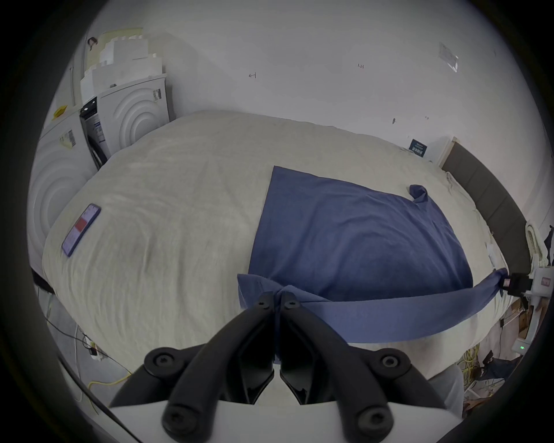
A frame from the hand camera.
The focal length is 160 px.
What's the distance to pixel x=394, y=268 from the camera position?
Approx. 25.5 cm.
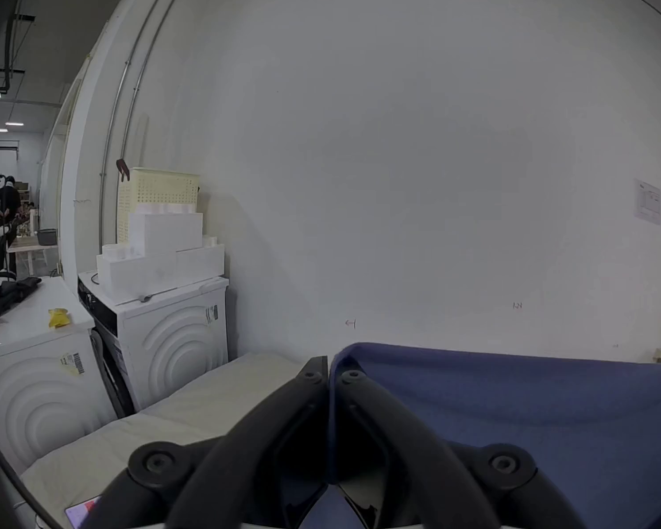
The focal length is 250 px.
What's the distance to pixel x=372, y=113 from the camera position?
Approx. 86.7 cm.
